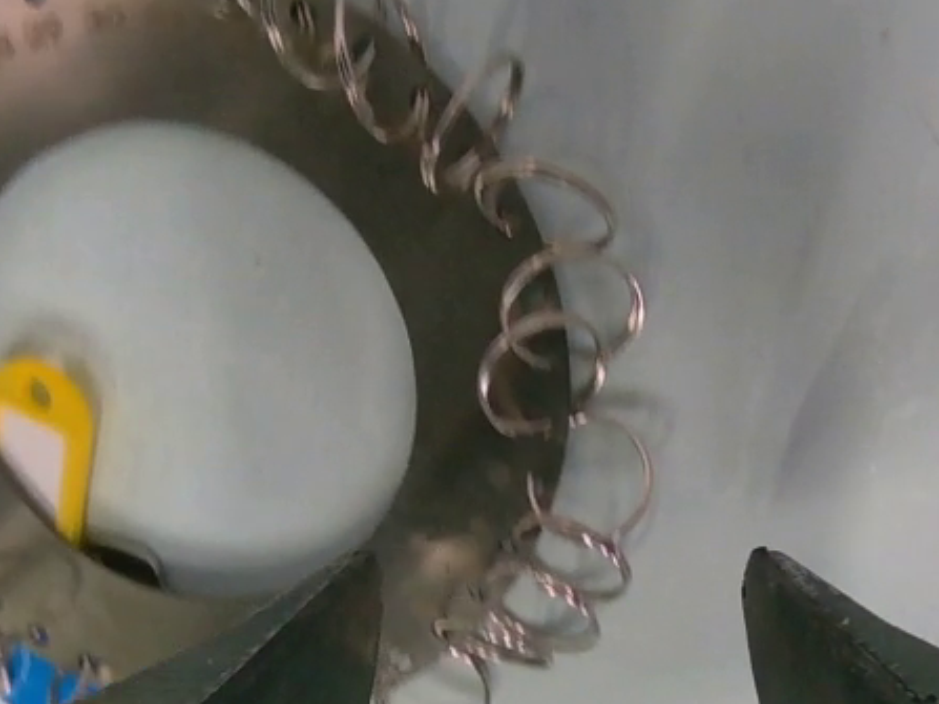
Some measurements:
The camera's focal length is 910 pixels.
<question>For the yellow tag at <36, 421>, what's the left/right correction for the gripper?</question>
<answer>Maybe 10 cm to the left.</answer>
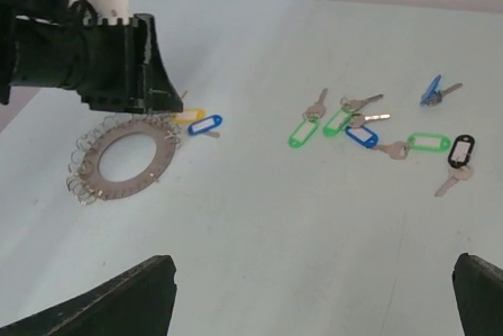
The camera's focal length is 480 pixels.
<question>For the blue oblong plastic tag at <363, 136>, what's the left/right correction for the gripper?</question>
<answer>Maybe 6 cm to the right.</answer>
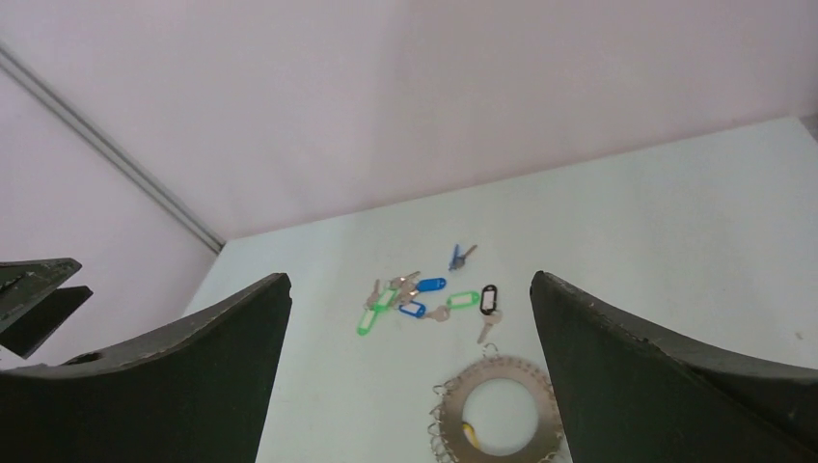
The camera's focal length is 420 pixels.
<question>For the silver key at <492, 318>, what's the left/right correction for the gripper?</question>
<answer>Maybe 11 cm to the right.</answer>
